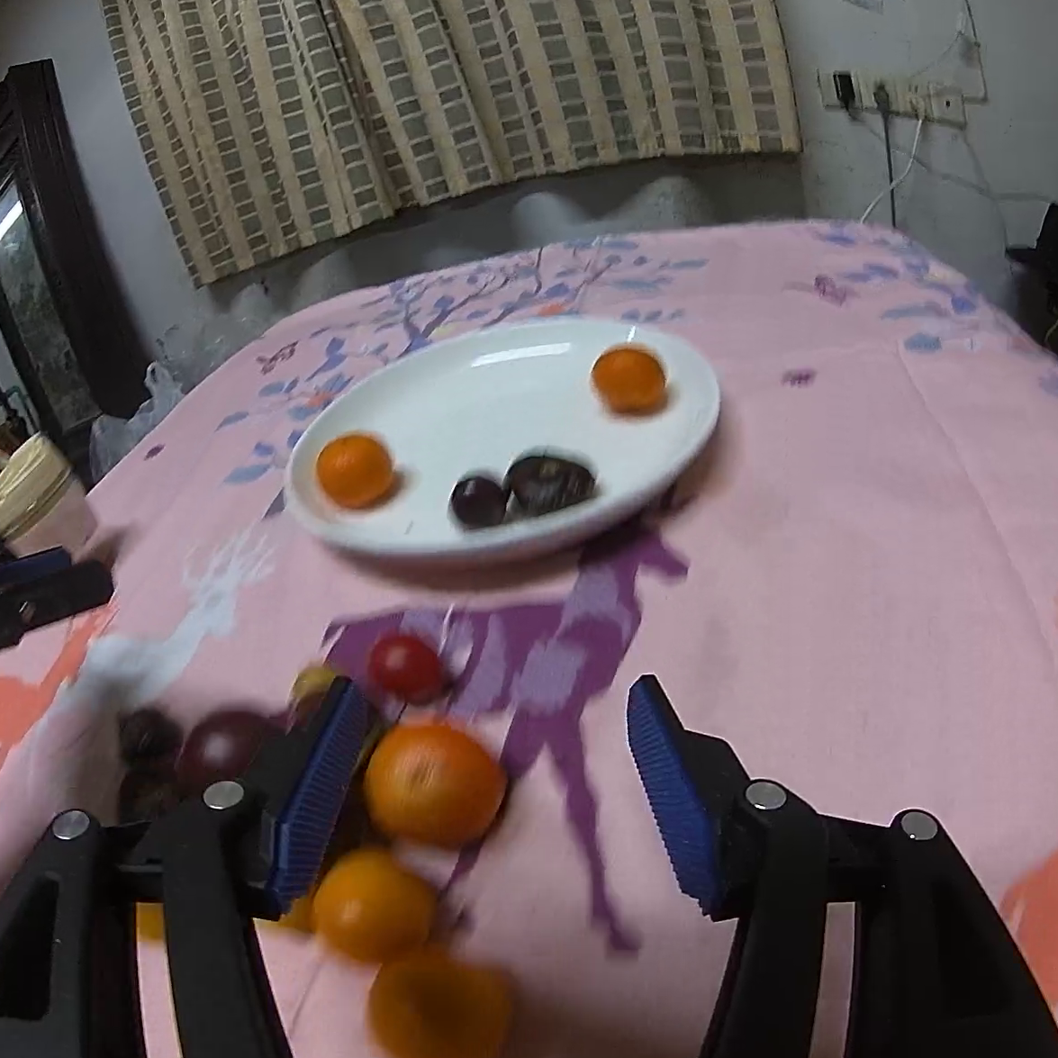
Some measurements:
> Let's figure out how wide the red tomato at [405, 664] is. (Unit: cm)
3.1 cm.
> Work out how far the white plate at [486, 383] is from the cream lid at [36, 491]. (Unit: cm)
35.9 cm.
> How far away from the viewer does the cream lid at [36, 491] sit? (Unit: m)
0.310 m.
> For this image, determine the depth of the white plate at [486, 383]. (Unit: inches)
15.5 in.
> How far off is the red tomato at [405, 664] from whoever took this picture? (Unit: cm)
20.0 cm.
